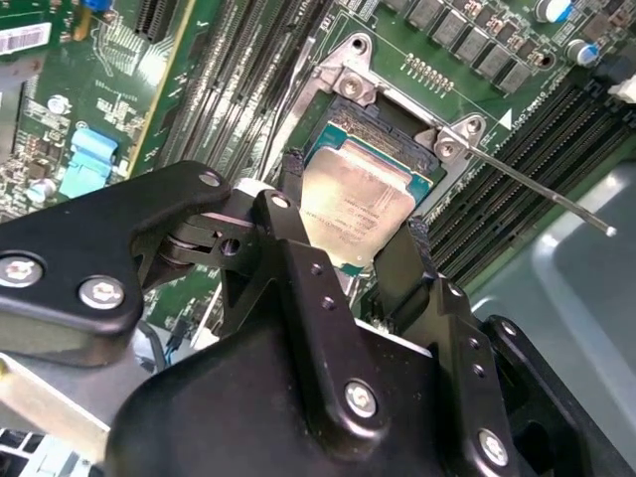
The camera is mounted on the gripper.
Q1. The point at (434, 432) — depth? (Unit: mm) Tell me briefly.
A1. 72 millimeters, roughly.

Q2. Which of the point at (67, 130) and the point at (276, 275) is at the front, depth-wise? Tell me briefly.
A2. The point at (276, 275), I think.

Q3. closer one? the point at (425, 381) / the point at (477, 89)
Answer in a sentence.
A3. It looks like the point at (425, 381) is nearer.

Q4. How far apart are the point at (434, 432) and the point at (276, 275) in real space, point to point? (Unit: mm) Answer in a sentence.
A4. I get 44 millimeters.

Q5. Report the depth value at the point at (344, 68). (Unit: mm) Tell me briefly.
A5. 146 millimeters or so.

